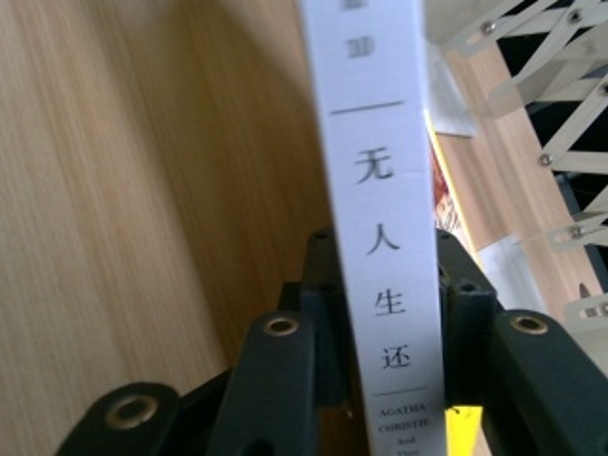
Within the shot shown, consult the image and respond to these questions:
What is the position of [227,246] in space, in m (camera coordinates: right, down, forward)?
(-0.024, 0.006, 0.135)

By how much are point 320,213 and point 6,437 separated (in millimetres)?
116

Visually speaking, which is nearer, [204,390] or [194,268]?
[204,390]

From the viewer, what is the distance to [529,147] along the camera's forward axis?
1.429 feet

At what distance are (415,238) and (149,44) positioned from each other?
12.0 centimetres

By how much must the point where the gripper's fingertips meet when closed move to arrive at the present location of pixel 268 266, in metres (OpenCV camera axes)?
(-0.031, 0.007, 0.032)

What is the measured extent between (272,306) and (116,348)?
1.96 inches

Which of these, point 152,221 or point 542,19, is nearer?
point 152,221

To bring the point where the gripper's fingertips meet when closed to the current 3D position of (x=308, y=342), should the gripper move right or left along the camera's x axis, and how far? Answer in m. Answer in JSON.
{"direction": "left", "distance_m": 0.019}

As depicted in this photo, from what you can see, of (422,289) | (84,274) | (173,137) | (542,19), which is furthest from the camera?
(542,19)

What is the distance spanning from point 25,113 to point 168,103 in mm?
40

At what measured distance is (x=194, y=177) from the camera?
136 millimetres

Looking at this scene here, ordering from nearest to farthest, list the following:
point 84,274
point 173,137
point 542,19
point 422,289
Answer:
point 422,289
point 84,274
point 173,137
point 542,19

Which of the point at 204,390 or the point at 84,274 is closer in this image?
the point at 204,390

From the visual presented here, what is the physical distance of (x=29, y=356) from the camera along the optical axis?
0.094 m

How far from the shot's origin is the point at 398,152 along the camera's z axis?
6.0 centimetres

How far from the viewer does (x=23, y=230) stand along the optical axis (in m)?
0.101

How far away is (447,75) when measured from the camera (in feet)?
1.062

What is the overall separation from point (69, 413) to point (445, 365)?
0.266ft

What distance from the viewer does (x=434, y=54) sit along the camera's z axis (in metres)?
0.318

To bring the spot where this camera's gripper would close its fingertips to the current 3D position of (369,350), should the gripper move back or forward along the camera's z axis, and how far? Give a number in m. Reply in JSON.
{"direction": "back", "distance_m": 0.041}

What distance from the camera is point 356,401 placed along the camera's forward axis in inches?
3.21

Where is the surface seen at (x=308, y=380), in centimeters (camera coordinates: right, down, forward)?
(0.1, 2.1, 5.8)

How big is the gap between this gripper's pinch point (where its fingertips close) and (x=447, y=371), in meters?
0.042

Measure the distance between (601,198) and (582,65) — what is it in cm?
9.2

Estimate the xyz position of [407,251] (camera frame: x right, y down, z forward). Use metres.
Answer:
(0.017, 0.004, 0.065)

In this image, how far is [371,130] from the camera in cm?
5.9
